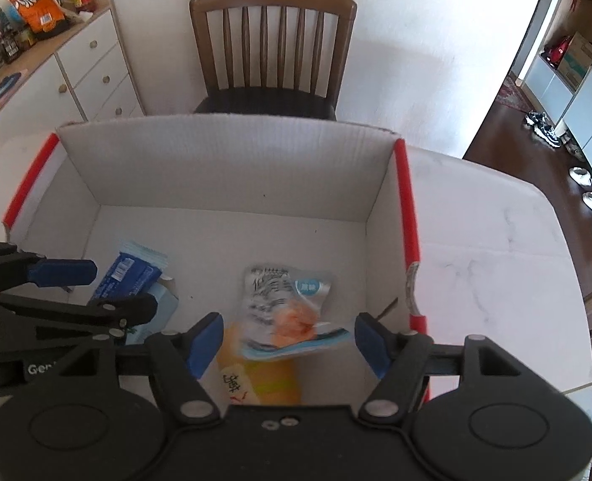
1. Do you think the point at (93, 210) or the point at (193, 420) is closer to the camera?
the point at (193, 420)
2. Looking at this photo, what's the depth of the yellow packet at (264, 379)?
18 centimeters
3. How far is the yellow packet at (264, 379) located from the open white cardboard box at (230, 160)?
16 centimeters
4. When you look at this photo, can you tell me which of the two, the open white cardboard box at (230, 160) or the point at (503, 250), is positioned farther away from the camera that took it?
the point at (503, 250)
